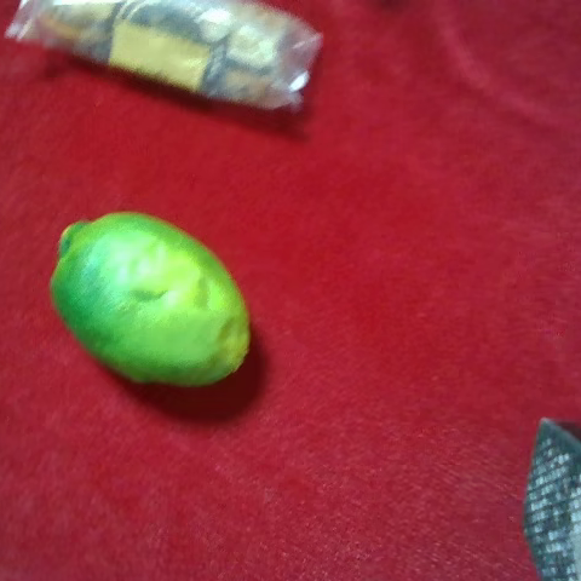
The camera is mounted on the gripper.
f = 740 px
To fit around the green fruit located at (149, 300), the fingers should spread 6.0 cm.
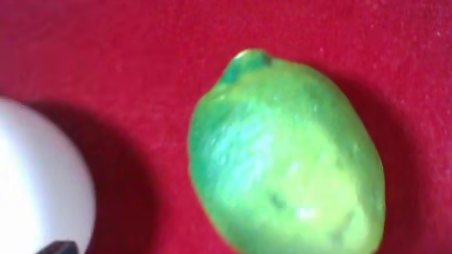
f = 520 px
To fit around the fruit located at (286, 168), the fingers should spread 7.5 cm.
